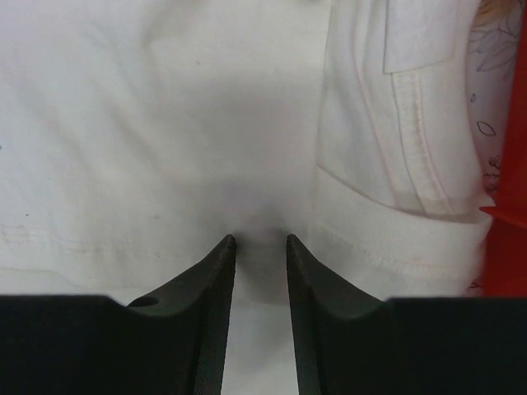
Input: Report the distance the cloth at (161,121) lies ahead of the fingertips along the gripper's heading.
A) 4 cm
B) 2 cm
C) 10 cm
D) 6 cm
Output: A
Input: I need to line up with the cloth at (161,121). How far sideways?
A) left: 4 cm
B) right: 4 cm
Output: A
